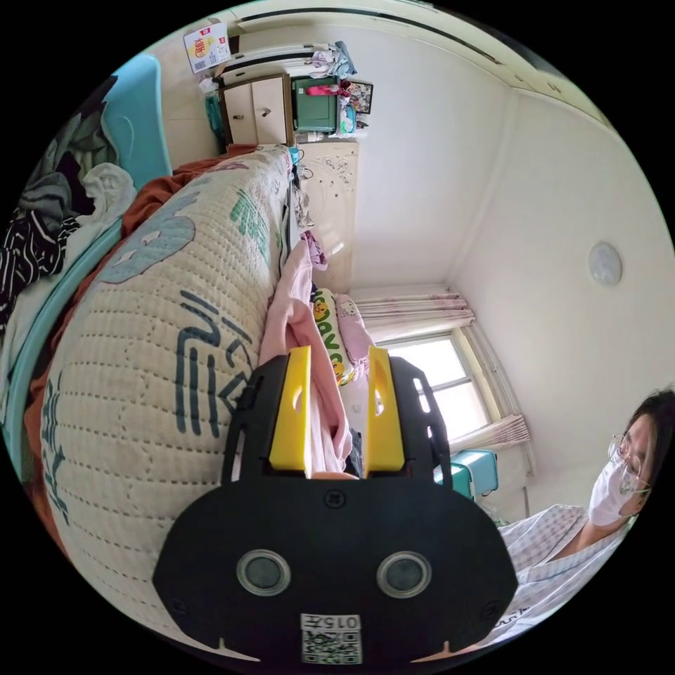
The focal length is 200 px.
From where this photo was taken, how far away is pixel (422, 279)? A rough figure will do. 10 ft
From where this photo was taken, how far away is pixel (477, 256)? A rough figure will do. 8 ft
From where this photo was taken, how far away is pixel (394, 275)? A rough figure will do. 9 ft
